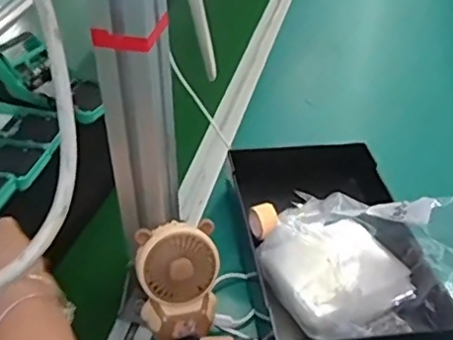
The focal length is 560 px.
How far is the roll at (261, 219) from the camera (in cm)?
58.1
